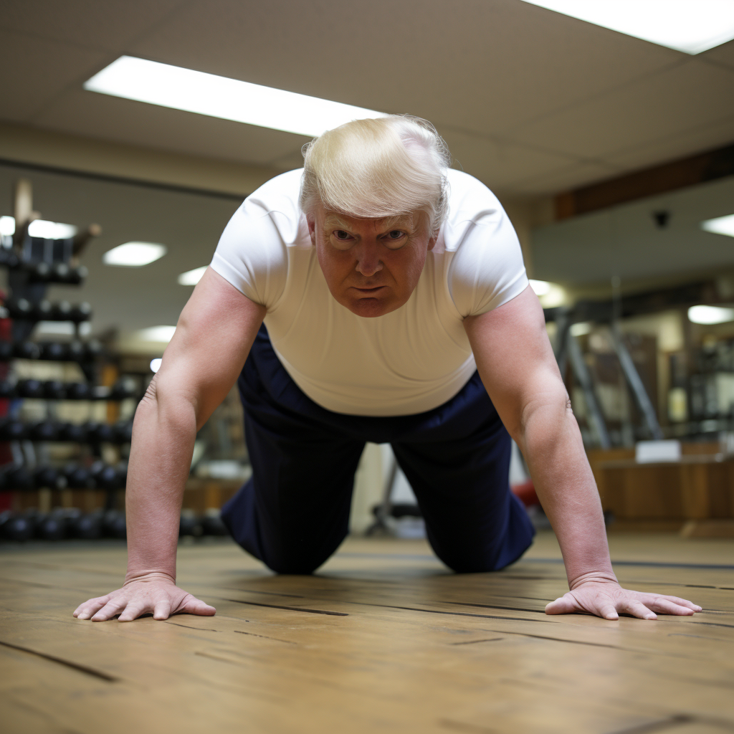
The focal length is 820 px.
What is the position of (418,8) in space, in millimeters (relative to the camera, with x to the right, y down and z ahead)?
(170, -1191, 2732)

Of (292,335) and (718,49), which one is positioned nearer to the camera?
(292,335)

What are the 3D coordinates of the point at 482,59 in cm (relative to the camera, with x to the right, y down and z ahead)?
(44, -116, 309)

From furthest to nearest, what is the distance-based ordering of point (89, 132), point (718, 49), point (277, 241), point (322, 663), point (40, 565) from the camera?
point (89, 132) → point (718, 49) → point (40, 565) → point (277, 241) → point (322, 663)

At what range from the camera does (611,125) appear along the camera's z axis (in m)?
3.74

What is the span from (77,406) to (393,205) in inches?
150

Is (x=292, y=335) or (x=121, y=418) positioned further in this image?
(x=121, y=418)

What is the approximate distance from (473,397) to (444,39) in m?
1.84

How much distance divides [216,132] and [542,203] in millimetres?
2099

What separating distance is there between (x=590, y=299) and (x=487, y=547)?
3.17 metres

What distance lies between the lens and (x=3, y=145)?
3.70m

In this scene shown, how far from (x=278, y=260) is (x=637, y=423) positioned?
3.70m

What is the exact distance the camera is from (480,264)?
116 centimetres

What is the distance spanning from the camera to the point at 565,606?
3.30 ft

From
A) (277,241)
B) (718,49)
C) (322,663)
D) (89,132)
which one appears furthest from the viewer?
(89,132)

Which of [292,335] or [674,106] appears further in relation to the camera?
[674,106]

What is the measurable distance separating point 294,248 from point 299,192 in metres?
0.10

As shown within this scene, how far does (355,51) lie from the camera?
9.93 ft

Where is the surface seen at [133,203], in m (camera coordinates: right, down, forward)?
(-1.16, -0.81, 4.07)

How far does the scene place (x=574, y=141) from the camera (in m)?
3.96

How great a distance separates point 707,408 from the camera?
4.17m

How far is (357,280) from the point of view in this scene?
109cm

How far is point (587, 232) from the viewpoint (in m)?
4.69
